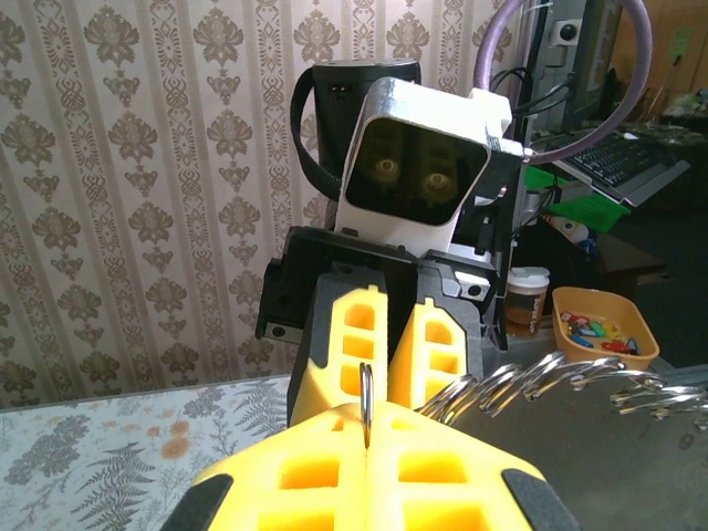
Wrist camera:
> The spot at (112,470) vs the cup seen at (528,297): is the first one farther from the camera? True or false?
False
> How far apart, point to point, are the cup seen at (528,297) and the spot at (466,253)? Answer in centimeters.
72.2 cm
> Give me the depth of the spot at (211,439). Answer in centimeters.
66.4 cm
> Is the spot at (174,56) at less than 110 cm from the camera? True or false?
True
